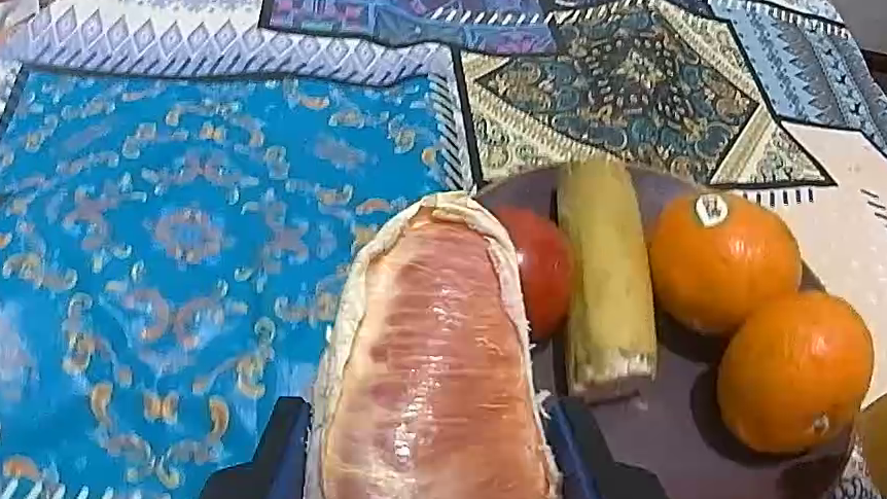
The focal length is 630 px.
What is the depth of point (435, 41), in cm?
39.0
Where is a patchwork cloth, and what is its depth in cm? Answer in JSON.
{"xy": [65, 307], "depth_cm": 20.5}
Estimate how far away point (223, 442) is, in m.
0.205
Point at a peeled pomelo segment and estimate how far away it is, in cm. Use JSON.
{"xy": [431, 497], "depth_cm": 9.5}
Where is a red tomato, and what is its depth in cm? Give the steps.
Pixel: (545, 255)
Edges: (524, 209), (561, 325)
Apparent span = √((561 − 524)² + (325 − 209)²) = 122 px
Actual span ≈ 4.4 cm
Depth = focal length × actual span / apparent span = 630 × 4.4 / 122 = 22.7 cm
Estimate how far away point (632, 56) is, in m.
0.383
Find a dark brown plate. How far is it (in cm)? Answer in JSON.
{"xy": [671, 432], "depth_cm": 22.5}
